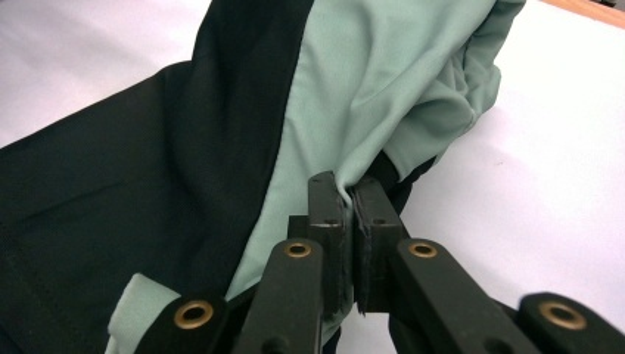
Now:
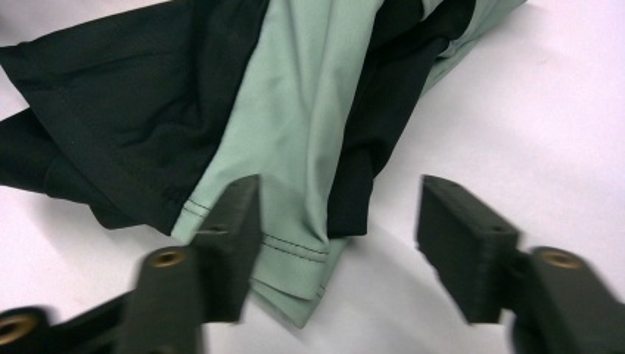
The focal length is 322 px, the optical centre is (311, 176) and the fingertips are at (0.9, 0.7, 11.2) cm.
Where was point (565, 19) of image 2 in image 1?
[519, 119]
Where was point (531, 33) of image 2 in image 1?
[491, 131]
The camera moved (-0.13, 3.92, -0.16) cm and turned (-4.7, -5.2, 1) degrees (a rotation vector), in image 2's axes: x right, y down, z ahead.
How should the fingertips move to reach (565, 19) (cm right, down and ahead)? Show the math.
Same point in image 1: (519, 119)
Lens distortion: small
Corrected for the turn = (519, 119) rotated by (4.7, 5.2, -1) degrees = (566, 82)
Disparity in y = 82 − 19 = 63 px
Pixels from centre = 82 − 176 = -94 px
Depth = (focal length × move down − pixels from centre × move ahead) ÷ disparity = (322 × 3.92 − (-94) × (-0.16)) ÷ 63 = (1262.24 − 15.04) ÷ 63 = 1247.2 ÷ 63 = 19.8 cm
Right of the camera ≈ 15.8 cm
Down from the camera ≈ -9.7 cm
Offset = (right, down, depth) − fingertips = (15.8, -9.7, 19.8) − (0.9, 0.7, 11.2) = (14.9, -10.4, 8.6) cm
Between the fingers? no
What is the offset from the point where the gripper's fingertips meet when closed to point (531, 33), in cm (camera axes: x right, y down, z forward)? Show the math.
Same point in image 1: (491, 131)
Lens distortion: small
Corrected for the turn = (491, 131) rotated by (4.7, 5.2, -1) degrees = (534, 97)
Disparity in y = 97 − 33 = 64 px
Pixels from centre = 97 − 176 = -79 px
Depth = (focal length × move down − pixels from centre × move ahead) ÷ disparity = (322 × 3.92 − (-79) × (-0.16)) ÷ 64 = (1262.24 − 12.64) ÷ 64 = 1249.6 ÷ 64 = 19.5 cm
Right of the camera ≈ 13.5 cm
Down from the camera ≈ -8.8 cm
Offset = (right, down, depth) − fingertips = (13.5, -8.8, 19.5) − (0.9, 0.7, 11.2) = (12.6, -9.5, 8.3) cm
Between the fingers? no
